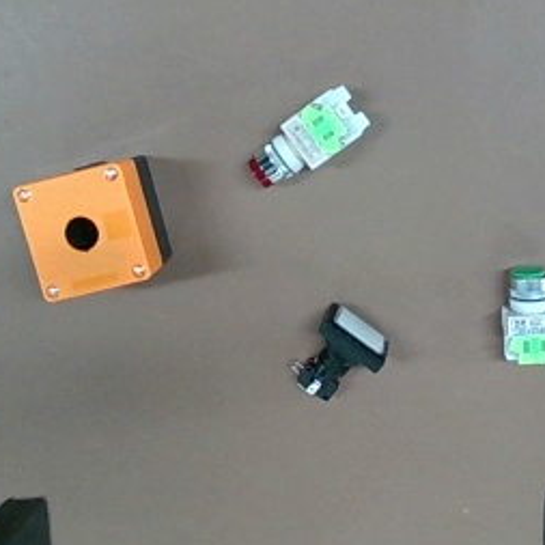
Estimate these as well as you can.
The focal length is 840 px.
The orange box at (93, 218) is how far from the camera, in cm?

52.3 cm

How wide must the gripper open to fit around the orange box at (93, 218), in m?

0.085 m

